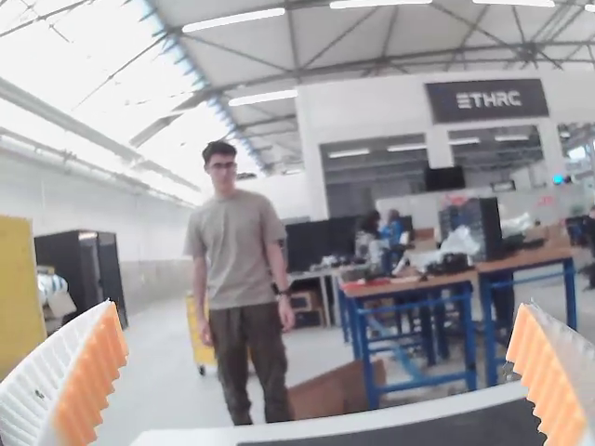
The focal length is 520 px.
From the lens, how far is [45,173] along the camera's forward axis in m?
7.26

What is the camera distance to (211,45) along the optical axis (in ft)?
21.22

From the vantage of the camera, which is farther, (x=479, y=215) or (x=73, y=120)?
(x=73, y=120)

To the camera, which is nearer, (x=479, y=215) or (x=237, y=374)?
(x=237, y=374)

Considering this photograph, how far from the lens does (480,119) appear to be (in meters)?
6.65

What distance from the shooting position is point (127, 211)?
970.6 cm

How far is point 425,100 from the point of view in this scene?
266.73 inches

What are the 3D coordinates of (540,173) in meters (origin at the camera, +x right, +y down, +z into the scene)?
(3.095, -0.833, 6.599)

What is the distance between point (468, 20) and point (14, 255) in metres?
6.38

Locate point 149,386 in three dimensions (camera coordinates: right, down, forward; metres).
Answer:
(-1.870, 1.684, 5.083)

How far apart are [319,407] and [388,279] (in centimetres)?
99.0

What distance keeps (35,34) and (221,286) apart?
185.21 inches

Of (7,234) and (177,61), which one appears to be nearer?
(7,234)

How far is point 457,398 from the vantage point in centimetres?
110.3

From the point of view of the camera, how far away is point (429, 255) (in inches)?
138.01

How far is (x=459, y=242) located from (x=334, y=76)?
5.11 meters

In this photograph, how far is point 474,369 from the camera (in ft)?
10.51

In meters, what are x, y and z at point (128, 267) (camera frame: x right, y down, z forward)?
(-3.662, 0.663, 9.175)

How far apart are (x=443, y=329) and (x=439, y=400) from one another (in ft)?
11.64

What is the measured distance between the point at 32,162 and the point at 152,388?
174.59 inches

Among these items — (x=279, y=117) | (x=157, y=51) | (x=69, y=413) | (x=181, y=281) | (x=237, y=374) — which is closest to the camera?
(x=69, y=413)

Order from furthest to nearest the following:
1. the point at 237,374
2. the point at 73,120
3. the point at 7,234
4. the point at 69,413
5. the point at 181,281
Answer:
the point at 181,281, the point at 73,120, the point at 7,234, the point at 237,374, the point at 69,413

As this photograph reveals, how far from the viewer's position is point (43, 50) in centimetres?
534.8
